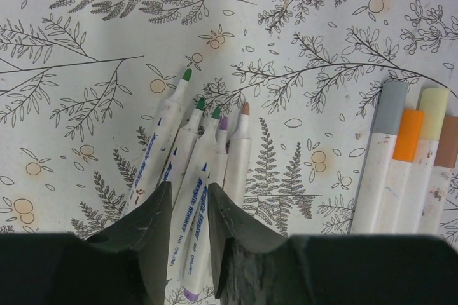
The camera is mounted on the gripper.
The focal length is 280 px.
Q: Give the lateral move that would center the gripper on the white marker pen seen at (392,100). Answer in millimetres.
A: Right by 118 millimetres.
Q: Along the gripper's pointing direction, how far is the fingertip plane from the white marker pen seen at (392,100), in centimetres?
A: Approx. 4.6 centimetres.
